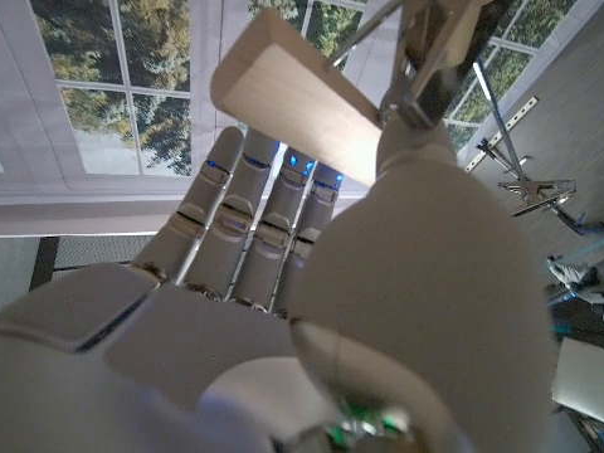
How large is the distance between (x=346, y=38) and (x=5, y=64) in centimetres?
62.8

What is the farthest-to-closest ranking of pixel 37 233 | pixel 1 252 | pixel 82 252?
pixel 82 252 → pixel 1 252 → pixel 37 233

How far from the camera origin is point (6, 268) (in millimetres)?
1047

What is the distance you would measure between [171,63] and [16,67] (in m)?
0.254

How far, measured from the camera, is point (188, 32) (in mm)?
504

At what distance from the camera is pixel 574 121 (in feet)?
5.199

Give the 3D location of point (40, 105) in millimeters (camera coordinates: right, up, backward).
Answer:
(-498, 213, -502)

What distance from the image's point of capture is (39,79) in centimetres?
47.6

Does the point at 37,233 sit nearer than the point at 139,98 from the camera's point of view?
No

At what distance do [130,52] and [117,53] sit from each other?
2.2 cm

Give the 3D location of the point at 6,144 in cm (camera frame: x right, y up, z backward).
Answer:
(-60.2, 15.5, -52.9)

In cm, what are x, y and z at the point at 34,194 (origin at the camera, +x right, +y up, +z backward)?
(-63.9, 7.0, -62.1)

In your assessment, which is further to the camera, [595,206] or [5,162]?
[595,206]

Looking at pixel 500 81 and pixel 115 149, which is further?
pixel 500 81

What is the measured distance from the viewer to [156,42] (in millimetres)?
497

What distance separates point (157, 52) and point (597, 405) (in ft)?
2.548

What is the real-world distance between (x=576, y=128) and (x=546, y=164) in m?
0.190

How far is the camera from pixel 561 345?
0.350 meters

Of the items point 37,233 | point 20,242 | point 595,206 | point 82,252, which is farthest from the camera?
point 595,206

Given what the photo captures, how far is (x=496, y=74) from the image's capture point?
0.821m

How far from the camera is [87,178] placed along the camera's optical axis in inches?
24.95

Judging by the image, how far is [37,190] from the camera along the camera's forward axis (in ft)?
2.022

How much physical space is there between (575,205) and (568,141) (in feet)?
1.037
